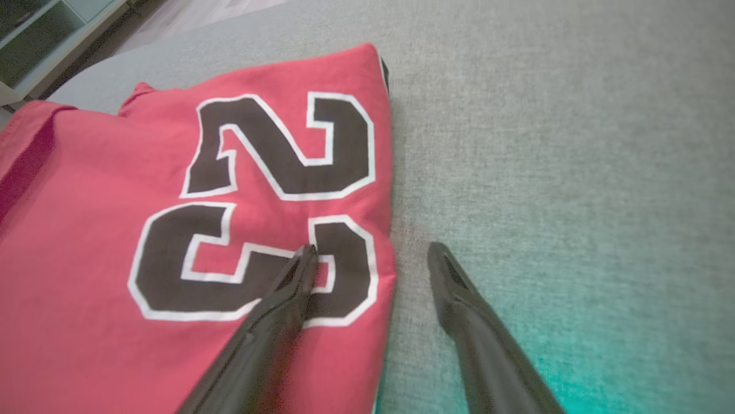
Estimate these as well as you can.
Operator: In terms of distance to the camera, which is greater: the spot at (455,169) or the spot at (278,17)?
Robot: the spot at (278,17)
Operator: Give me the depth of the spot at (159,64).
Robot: around 26.1 centimeters
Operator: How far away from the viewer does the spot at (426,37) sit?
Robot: around 15.2 centimeters
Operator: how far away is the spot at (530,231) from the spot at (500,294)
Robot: around 2.3 centimeters
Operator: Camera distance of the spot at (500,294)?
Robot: around 8.5 centimeters
